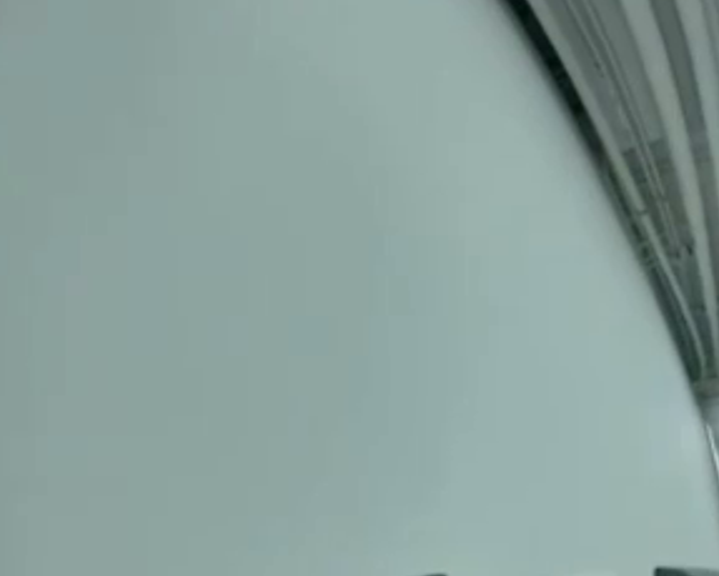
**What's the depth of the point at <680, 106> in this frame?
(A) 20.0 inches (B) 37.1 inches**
B

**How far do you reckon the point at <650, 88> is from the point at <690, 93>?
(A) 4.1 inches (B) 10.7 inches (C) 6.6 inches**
C

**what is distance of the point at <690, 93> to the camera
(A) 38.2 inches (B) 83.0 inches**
A

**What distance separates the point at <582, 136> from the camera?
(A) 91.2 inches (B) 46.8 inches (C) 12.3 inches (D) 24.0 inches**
B

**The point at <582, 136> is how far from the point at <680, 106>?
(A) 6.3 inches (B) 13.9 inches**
B

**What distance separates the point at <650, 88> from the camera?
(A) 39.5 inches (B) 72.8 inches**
A

